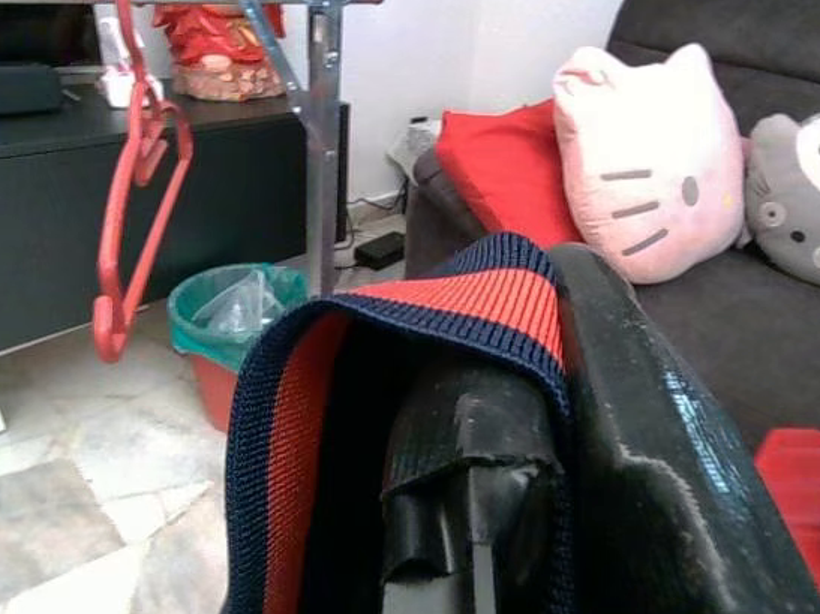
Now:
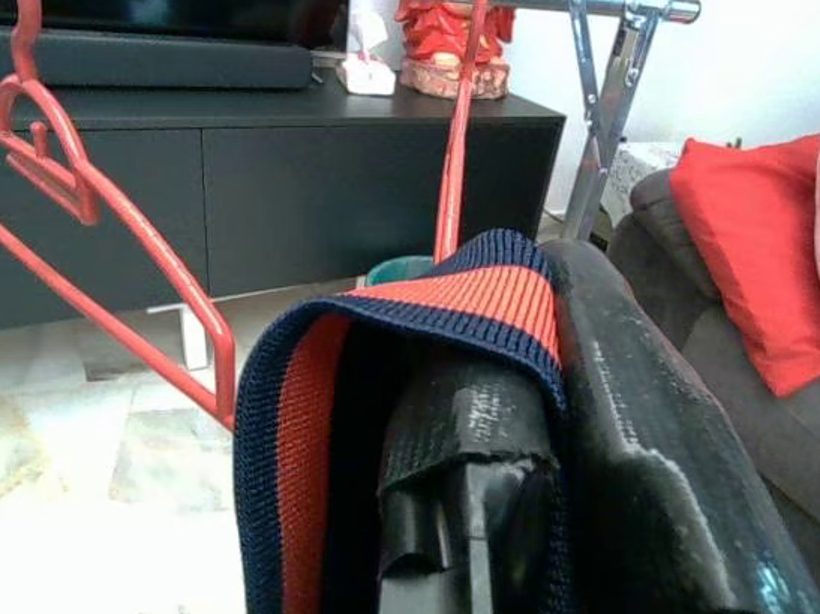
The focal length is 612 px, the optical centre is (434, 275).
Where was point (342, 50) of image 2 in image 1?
[99, 63]
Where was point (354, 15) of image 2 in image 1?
[104, 25]
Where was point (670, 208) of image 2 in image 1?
[446, 178]
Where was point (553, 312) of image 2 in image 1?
on the gripper
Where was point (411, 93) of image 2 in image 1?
[186, 101]
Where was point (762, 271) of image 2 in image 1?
[527, 223]
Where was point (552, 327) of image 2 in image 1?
on the gripper
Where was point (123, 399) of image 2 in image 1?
out of view
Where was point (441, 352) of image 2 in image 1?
on the gripper
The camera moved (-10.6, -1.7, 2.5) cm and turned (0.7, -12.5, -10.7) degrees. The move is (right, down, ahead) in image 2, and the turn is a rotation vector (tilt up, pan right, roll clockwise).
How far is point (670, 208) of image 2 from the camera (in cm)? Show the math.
In image 1: (446, 178)
Lens distortion: small
Without the rotation = (446, 178) rotated by (-0.7, 12.5, 10.7) degrees = (599, 199)
Parallax in x = 599 - 670 = -71 px
Pixels from centre = 599 - 434 = 165 px
Depth = (focal length * move right - pixels from centre * move ahead) / parallax = (612 * (-10.6) - 165 * 2.5) / (-71) = (-6487.2 - 412.5) / (-71) = -6899.7 / (-71) = 97.2 cm
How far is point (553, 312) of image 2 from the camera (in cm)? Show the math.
In image 1: it moves with the camera, so can't triangulate
Depth by eye ~ 7.0 cm
